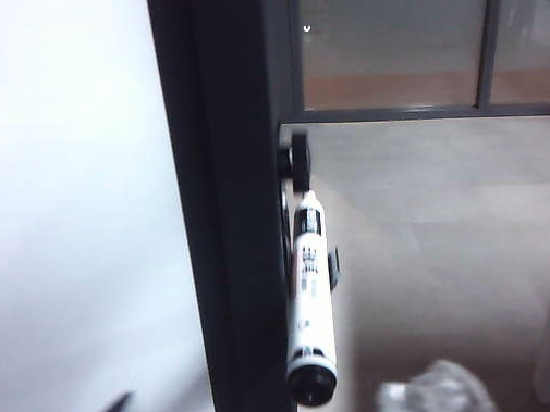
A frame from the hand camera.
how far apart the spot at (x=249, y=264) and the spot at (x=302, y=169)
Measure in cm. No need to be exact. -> It's about 4 centimeters.
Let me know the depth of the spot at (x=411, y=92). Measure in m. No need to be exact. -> Its depth is about 2.78 meters.
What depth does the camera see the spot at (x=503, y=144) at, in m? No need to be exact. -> That's 2.44 meters.
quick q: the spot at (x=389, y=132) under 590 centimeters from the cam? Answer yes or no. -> yes
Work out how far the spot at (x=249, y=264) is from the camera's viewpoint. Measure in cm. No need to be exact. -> Roughly 18 centimeters.
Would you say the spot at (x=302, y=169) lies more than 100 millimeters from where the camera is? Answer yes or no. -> yes
